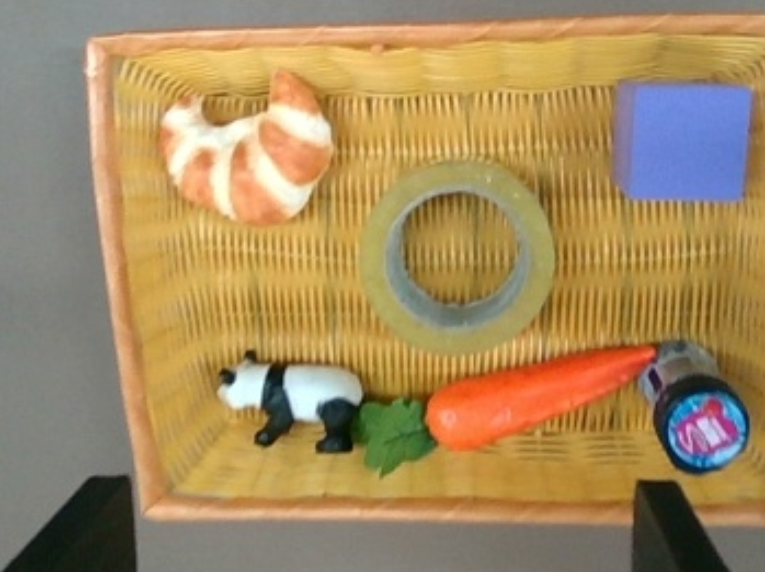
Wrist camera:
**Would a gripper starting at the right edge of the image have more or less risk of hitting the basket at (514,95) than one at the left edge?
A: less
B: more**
B

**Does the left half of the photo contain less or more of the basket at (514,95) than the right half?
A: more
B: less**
B

